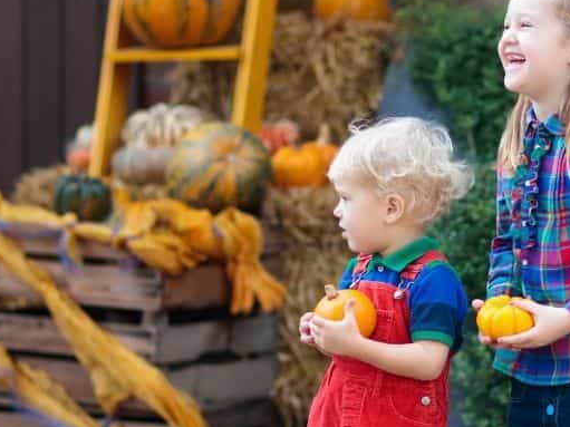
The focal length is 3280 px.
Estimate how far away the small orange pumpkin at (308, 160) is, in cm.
1164.1
